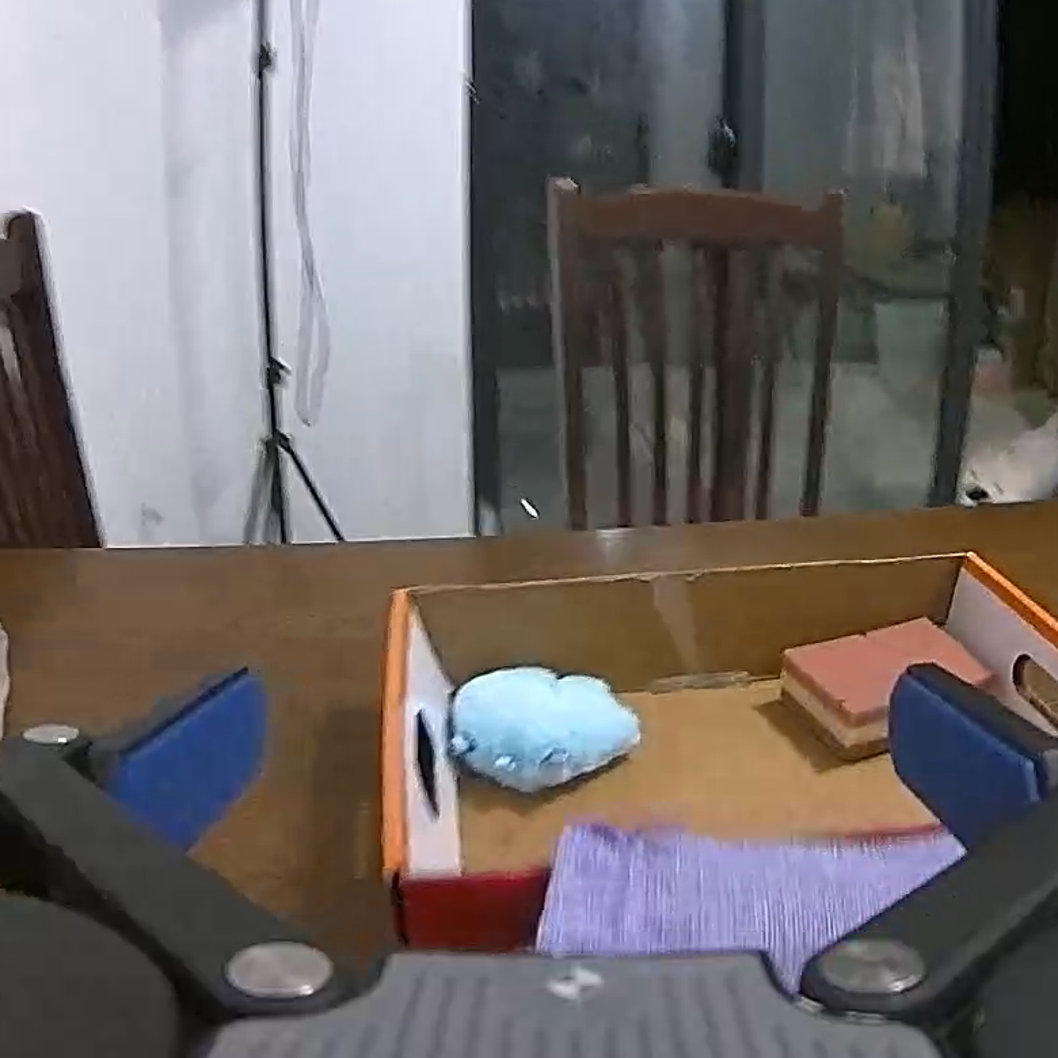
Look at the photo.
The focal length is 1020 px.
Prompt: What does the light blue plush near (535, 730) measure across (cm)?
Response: approximately 8.9 cm

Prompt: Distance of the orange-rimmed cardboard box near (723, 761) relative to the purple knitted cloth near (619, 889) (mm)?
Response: approximately 210 mm

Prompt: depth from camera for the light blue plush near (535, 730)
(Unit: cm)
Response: approximately 45.0 cm

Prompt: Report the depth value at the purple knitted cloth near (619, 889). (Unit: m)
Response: approximately 0.276 m

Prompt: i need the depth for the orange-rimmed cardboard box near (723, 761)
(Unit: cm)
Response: approximately 47.6 cm

